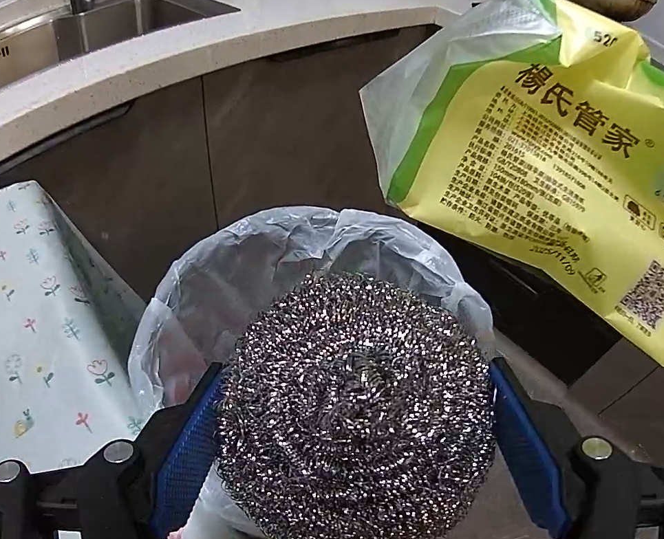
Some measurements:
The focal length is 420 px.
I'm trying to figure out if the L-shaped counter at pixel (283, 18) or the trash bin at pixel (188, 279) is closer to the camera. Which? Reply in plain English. The trash bin is the nearer one.
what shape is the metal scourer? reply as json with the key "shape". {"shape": "round"}
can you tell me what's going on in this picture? a gripper is holding a shiny metal scourer over a lined trash bin in a kitchen, with a yellow and green packet with chinese text off to the right and a sink in the back.
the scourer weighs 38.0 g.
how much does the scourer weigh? the scourer weighs 38.0 g.
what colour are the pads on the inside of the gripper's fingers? the pads are blue.
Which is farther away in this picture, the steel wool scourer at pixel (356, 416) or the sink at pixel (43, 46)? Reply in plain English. The sink is further away.
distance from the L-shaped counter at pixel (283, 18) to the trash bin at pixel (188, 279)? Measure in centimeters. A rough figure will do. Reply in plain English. roughly 45 cm
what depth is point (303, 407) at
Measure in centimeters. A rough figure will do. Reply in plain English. Maybe 10 cm.
